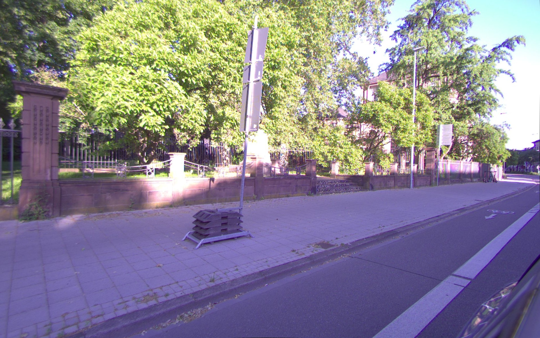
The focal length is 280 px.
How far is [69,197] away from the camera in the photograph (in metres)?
6.30

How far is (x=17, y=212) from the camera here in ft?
18.9

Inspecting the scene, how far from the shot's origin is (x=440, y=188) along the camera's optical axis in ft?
57.3

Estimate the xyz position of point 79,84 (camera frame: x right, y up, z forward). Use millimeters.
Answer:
(-4014, 1670, 5983)

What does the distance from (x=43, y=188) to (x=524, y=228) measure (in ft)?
36.7

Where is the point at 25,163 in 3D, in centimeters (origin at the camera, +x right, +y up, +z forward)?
(-496, 5, 574)

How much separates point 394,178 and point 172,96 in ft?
47.7

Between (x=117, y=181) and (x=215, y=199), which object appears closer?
(x=117, y=181)

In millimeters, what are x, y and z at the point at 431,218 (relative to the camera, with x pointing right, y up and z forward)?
(4578, -1422, 7747)

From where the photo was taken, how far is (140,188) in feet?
23.9

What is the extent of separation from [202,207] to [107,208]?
7.60 feet

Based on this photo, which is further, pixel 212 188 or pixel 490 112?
pixel 490 112

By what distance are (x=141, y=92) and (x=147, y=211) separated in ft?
9.41

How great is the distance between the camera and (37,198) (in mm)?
5805

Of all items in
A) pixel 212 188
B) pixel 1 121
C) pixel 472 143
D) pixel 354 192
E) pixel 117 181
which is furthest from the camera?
pixel 472 143

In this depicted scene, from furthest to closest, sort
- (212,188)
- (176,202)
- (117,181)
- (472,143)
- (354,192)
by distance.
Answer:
(472,143)
(354,192)
(212,188)
(176,202)
(117,181)

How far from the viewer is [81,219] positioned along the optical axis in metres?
5.91

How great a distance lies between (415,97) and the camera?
18.0 meters

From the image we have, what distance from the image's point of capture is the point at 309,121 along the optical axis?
1368 inches

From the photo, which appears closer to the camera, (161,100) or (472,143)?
(161,100)

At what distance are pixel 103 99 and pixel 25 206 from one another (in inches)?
104

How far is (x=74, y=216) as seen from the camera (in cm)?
611

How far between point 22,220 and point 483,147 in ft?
161
